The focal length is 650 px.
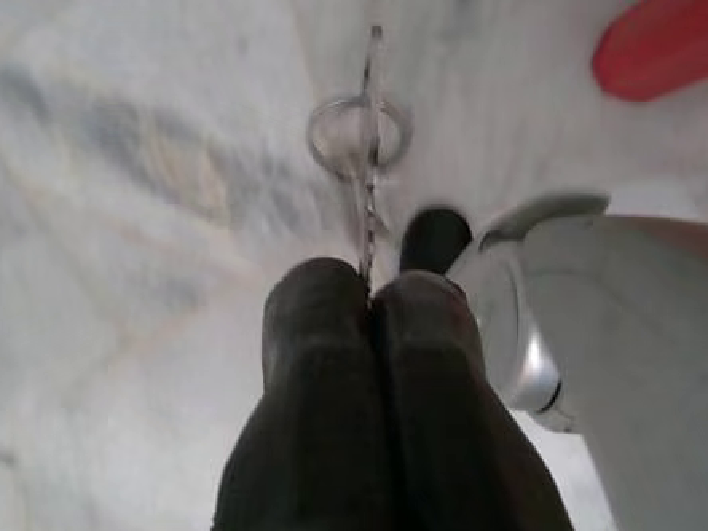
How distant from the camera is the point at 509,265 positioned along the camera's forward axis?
30.0 centimetres

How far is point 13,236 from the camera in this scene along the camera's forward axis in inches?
25.24

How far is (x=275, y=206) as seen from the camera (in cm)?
63.9

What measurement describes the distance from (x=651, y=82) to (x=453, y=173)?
0.18 metres

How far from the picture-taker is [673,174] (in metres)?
0.64

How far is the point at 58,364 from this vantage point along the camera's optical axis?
0.65 metres

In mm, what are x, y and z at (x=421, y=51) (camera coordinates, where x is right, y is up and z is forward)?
(64, 204, 629)

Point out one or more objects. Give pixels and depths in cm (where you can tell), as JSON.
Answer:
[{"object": "key ring", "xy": [357, 134]}, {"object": "marble floor", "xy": [42, 219], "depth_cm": 63.9}]

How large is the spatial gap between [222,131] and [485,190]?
263mm

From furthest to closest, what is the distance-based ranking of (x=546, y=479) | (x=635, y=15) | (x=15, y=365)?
(x=15, y=365) > (x=635, y=15) > (x=546, y=479)

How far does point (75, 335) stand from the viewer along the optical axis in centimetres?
64.8

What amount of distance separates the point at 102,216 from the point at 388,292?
608 millimetres

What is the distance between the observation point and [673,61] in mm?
525

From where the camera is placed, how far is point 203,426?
656 millimetres

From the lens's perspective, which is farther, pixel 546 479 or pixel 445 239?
pixel 445 239

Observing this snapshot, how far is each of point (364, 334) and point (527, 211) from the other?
0.855 ft

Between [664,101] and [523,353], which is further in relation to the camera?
[664,101]

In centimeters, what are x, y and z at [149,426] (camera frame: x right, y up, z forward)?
(-21.2, -16.7, 65.6)
